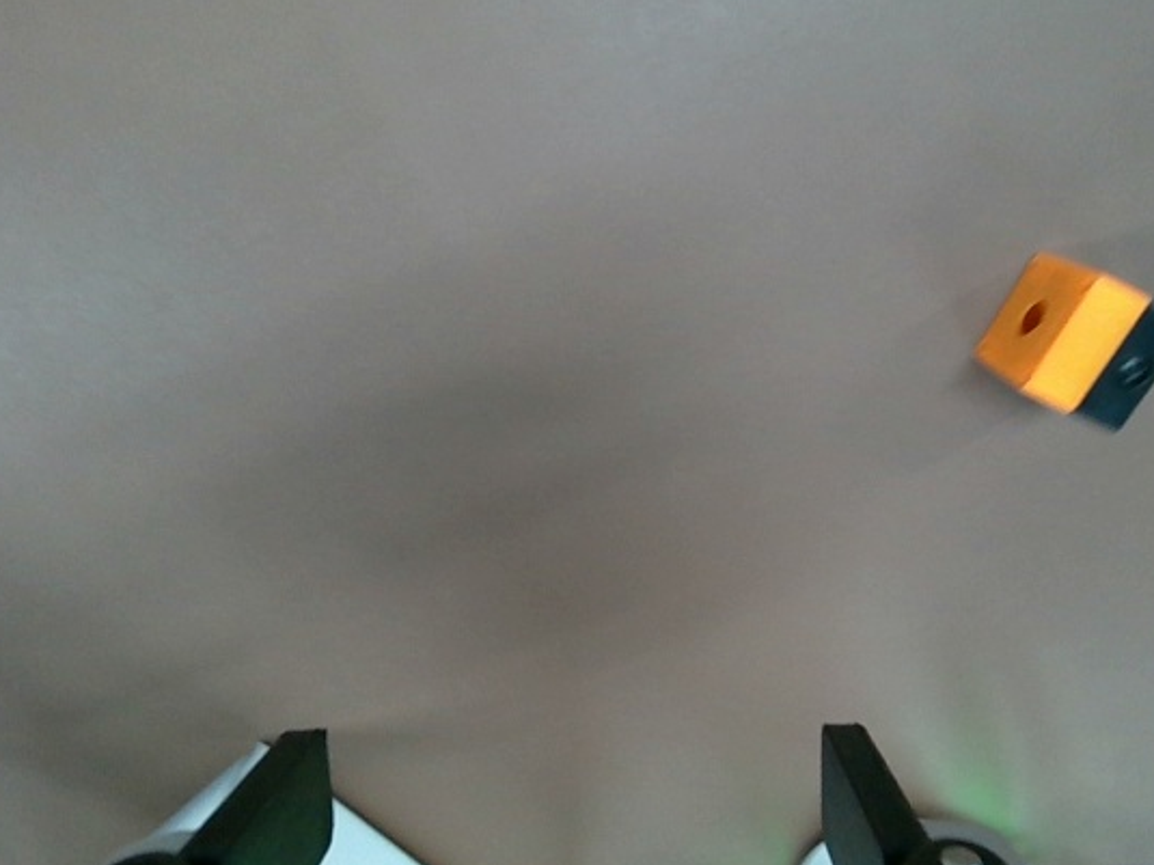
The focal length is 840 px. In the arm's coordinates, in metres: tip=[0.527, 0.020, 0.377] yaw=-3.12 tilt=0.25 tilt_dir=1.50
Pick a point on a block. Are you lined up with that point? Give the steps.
Block: pixel (1079, 339)
Spot straight below the gripper: (619, 314)
Error right in the picture ≈ 0.251 m
Error up in the picture ≈ 0.000 m
Picture right, in the arm's axes = (cos(yaw), sin(yaw)) = (cos(-3.12), sin(-3.12)) = (-1.000, -0.022)
Picture up, in the arm's axes = (-sin(yaw), cos(yaw)) = (0.022, -1.000)
Move = error right · picture right + error up · picture up = 0.251 · (-1.000, -0.022) + 0.000 · (0.022, -1.000) = (-0.251, -0.006) m
Goal = tip + move = (0.527, 0.020) + (-0.251, -0.006) = (0.276, 0.014) m
Length of the move = √((-0.251)² + (-0.006)²) = 0.251 m
Lined up (within 0.02 m)? 0.251 ≥ 0.02, so no
